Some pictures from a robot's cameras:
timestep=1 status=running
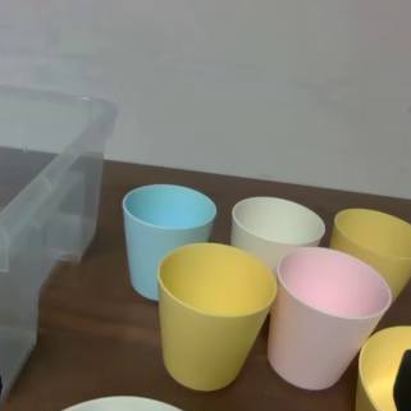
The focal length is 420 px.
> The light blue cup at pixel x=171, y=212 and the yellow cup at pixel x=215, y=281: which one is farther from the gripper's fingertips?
The light blue cup
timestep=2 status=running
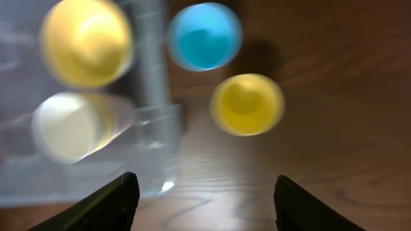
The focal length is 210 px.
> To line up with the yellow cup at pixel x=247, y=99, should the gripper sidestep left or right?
Right
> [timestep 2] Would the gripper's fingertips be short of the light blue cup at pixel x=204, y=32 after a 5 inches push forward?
Yes
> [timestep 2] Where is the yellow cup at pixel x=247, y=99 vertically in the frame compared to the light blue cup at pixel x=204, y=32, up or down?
Down
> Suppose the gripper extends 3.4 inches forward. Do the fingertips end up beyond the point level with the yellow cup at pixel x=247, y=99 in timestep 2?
No
